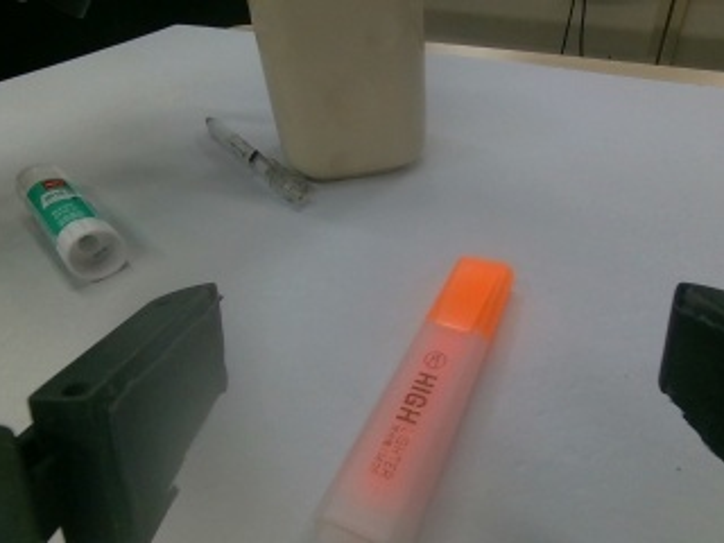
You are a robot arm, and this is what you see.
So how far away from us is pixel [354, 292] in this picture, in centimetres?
~20.6cm

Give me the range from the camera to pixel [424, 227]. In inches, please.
~9.3in

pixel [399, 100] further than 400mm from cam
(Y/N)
N

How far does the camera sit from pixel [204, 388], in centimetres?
~8.4cm

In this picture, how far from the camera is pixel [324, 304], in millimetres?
~203mm

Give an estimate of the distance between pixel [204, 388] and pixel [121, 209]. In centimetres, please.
~23.2cm

